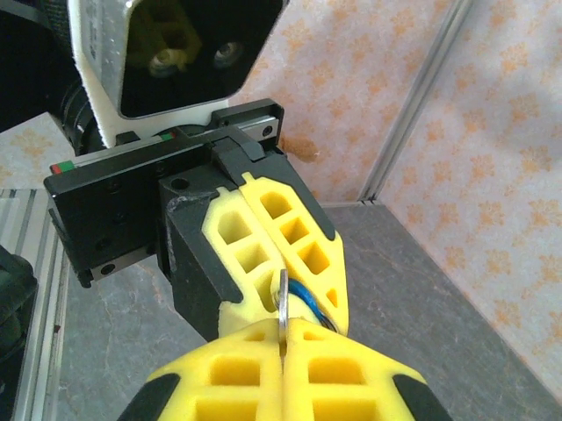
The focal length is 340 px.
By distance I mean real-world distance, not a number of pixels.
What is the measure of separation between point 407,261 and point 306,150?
13.36 inches

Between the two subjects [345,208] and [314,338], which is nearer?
[314,338]

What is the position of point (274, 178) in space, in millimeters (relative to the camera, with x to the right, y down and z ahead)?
(-4, -11, 128)

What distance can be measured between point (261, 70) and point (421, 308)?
534 mm

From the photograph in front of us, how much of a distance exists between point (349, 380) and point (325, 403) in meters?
0.02

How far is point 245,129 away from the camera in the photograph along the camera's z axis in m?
0.15

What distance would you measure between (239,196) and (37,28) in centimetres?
14.3

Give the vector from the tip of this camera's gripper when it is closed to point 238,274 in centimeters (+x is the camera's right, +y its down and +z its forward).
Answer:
(-1.4, -1.5, 1.1)

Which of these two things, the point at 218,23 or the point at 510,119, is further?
the point at 510,119

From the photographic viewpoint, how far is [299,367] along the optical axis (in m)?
0.07

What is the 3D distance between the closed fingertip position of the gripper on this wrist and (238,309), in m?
0.02

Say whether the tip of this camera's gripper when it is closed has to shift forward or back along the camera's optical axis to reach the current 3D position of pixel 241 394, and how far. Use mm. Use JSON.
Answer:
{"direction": "back", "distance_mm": 34}

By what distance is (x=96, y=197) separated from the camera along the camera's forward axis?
4.21 inches

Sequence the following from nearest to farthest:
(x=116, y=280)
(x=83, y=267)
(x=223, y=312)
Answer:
(x=223, y=312) → (x=83, y=267) → (x=116, y=280)

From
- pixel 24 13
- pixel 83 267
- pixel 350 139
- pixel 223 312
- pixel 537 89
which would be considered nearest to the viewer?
pixel 223 312

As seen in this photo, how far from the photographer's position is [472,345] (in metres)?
0.60

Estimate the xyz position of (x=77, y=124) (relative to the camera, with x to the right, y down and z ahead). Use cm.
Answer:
(-9.6, -3.9, 15.8)

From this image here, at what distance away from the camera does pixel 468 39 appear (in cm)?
69.1

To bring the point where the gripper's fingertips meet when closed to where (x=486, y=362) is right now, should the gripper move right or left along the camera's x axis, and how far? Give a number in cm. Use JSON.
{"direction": "right", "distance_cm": 34.3}

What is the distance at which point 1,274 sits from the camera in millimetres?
342

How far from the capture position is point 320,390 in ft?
0.20

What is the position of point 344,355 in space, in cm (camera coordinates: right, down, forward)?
(1.3, 3.1, 7.2)

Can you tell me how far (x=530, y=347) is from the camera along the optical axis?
60.0cm

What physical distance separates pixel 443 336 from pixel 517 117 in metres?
0.41

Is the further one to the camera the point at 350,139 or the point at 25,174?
the point at 350,139

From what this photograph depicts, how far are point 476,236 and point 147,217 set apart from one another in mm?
714

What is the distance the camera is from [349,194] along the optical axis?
0.95 metres
